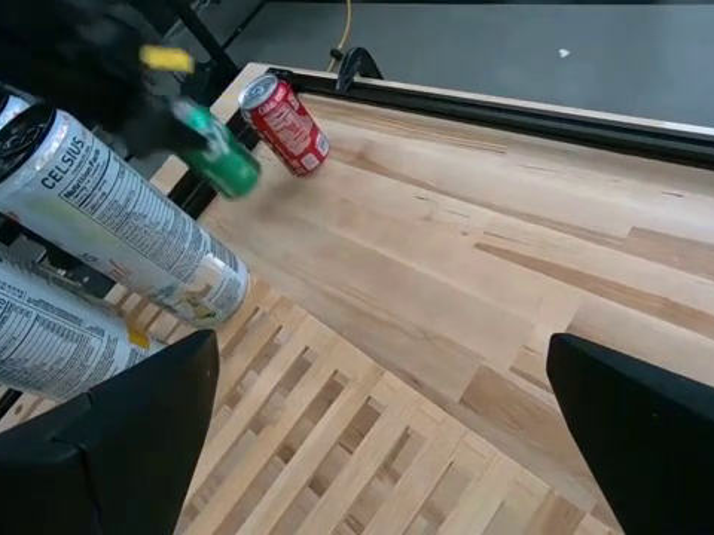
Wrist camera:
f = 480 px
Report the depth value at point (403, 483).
22.3 centimeters
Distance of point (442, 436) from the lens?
22.6 centimeters
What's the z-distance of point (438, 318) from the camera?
44.7 centimeters
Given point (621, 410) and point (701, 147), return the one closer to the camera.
point (621, 410)
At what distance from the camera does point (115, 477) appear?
6.5 centimeters
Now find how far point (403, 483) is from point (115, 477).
18.1 centimeters
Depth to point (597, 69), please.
160.0 centimeters
